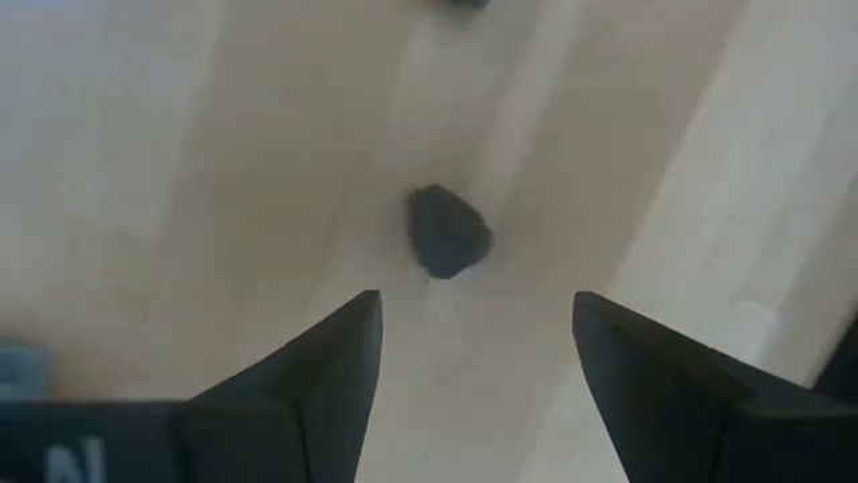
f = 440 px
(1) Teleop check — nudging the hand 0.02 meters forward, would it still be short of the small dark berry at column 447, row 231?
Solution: Yes
